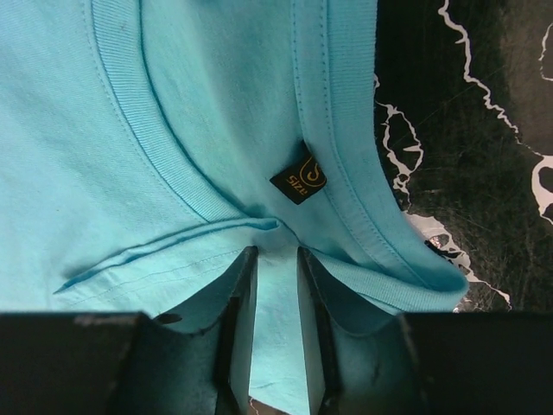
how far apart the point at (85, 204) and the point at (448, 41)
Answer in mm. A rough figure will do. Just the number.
166
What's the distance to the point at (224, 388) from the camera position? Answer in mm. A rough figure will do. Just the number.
72
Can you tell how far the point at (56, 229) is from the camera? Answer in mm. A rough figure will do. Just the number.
188
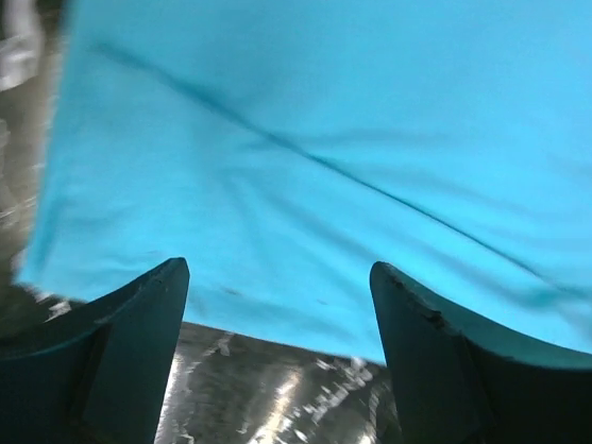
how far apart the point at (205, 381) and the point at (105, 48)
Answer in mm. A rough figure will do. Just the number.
214
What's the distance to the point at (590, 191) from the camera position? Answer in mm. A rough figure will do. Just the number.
286
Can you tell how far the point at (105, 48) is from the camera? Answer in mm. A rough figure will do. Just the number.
184
